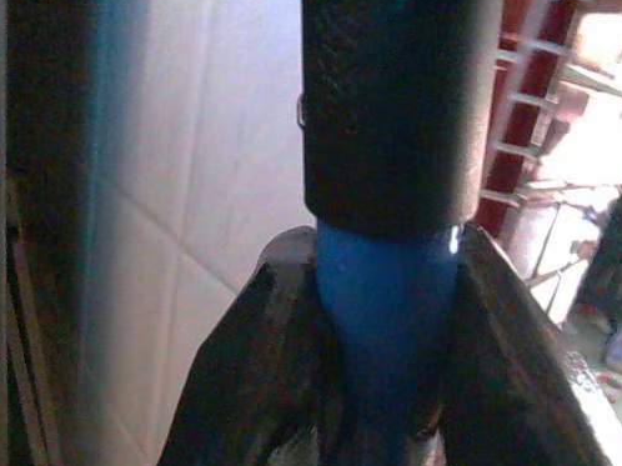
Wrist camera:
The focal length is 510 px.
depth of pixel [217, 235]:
0.345 m
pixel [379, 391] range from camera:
0.073 m
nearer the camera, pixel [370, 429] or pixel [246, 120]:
pixel [370, 429]
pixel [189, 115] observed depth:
0.359 m
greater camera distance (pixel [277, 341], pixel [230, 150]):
pixel [230, 150]
